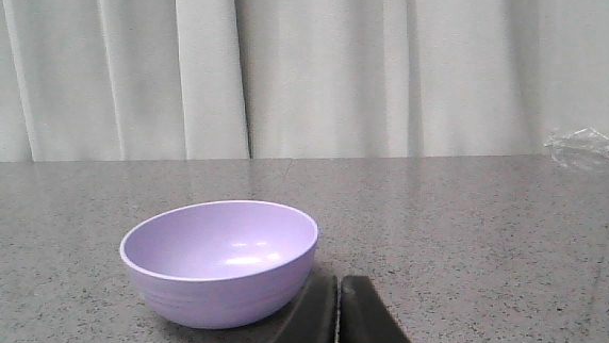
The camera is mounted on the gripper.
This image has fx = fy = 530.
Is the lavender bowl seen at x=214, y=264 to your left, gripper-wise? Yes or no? Yes
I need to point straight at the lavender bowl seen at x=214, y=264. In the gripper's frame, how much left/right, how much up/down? 9.4 cm to the left / 13.4 cm down
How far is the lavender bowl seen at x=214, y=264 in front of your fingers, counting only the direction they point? 26.2 cm
